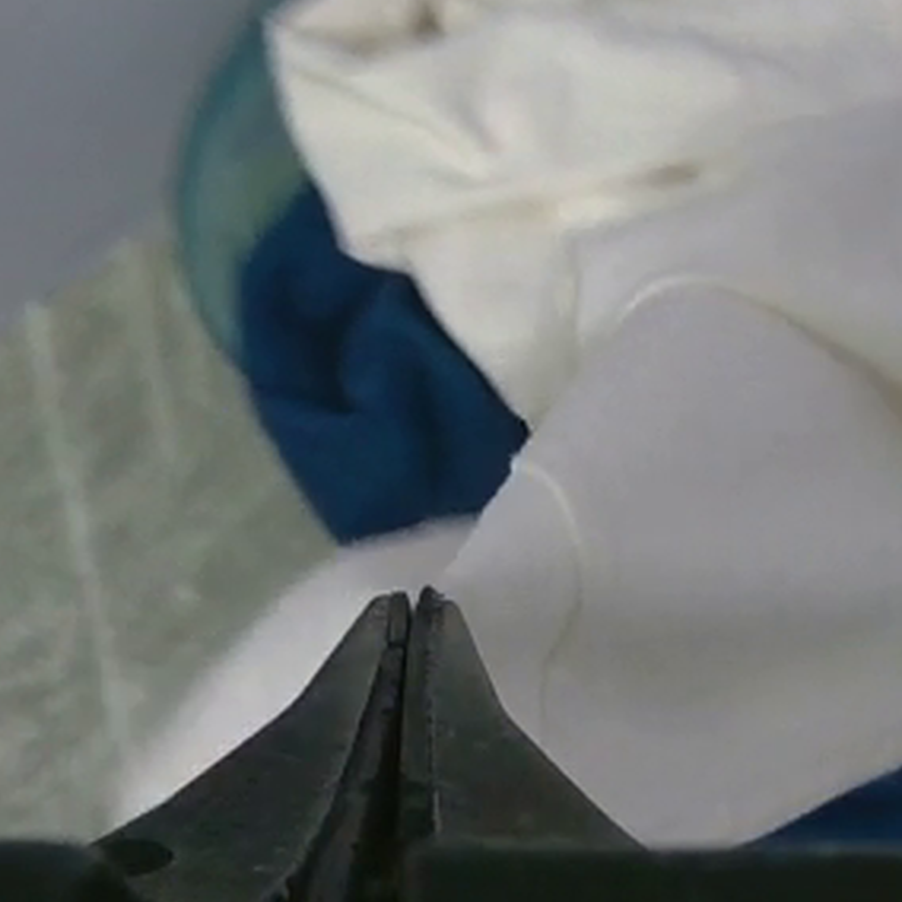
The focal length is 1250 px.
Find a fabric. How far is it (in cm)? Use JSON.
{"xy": [385, 420], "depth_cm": 34.2}
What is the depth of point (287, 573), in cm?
44.2
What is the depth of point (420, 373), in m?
0.338
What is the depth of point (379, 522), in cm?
34.2
